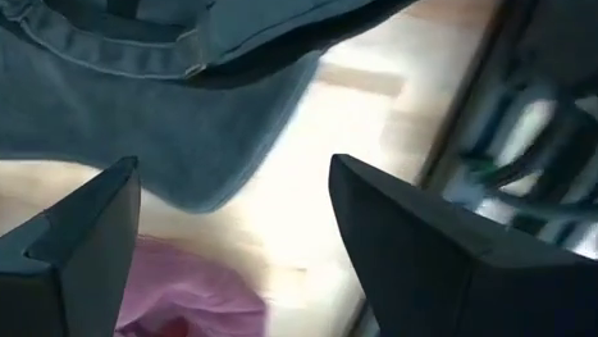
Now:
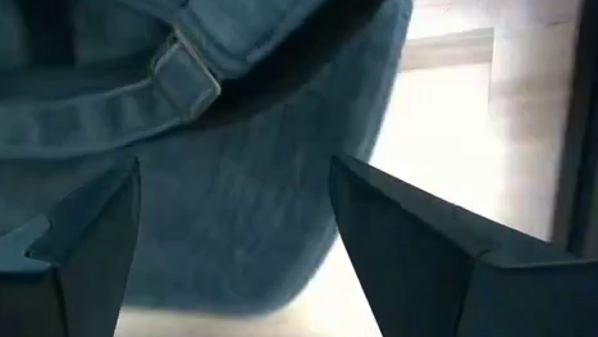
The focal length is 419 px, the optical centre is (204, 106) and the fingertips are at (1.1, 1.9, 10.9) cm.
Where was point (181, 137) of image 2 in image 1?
[177, 87]
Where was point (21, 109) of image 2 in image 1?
[91, 39]
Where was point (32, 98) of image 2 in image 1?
[99, 33]
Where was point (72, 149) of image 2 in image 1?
[114, 71]
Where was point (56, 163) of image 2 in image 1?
[104, 74]
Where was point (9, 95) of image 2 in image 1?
[87, 28]
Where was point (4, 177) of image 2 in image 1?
[72, 70]
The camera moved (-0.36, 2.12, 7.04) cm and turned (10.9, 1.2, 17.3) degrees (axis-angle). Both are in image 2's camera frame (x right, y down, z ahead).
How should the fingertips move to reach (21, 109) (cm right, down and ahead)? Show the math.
In image 1: (91, 39)
Lens distortion: small
Without the rotation = (91, 39) rotated by (-10.9, -1.2, -17.3) degrees = (79, 156)
Parallax in x = 79 − 21 = 58 px
Pixels from centre = 79 − 204 = -125 px
Depth = (focal length × move right − pixels from centre × move ahead) / parallax = (419 × (-0.36) − (-125) × 7.04) / 58 = (-150.84 − (-880)) / 58 = 729.16 / 58 = 12.6 cm
Right of the camera = (x − centre x) × depth / focal length = (21 − 204) × 12.6 / 419 = -5.5 cm
Down from the camera = (y − centre y) × depth / focal length = (109 − 106) × 12.6 / 419 = 0.1 cm
From the fingertips = (right, down, depth) − fingertips = (-5.5, 0.1, 12.6) − (1.1, 1.9, 10.9) = (-6.6, -1.8, 1.7) cm
Would the fingertips close on that exact spot? no
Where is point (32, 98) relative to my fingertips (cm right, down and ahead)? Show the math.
In image 1: (99, 33)
Lens distortion: small
Without the rotation = (99, 33) rotated by (-10.9, -1.2, -17.3) degrees = (86, 148)
Parallax in x = 86 − 32 = 54 px
Pixels from centre = 86 − 204 = -118 px
Depth = (focal length × move right − pixels from centre × move ahead) / parallax = (419 × (-0.36) − (-118) × 7.04) / 54 = (-150.84 − (-830.72)) / 54 = 679.88 / 54 = 12.6 cm
Right of the camera = (x − centre x) × depth / focal length = (32 − 204) × 12.6 / 419 = -5.2 cm
Down from the camera = (y − centre y) × depth / focal length = (98 − 106) × 12.6 / 419 = -0.2 cm
From the fingertips = (right, down, depth) − fingertips = (-5.2, -0.2, 12.6) − (1.1, 1.9, 10.9) = (-6.3, -2.1, 1.7) cm
Would the fingertips close on that exact spot? no
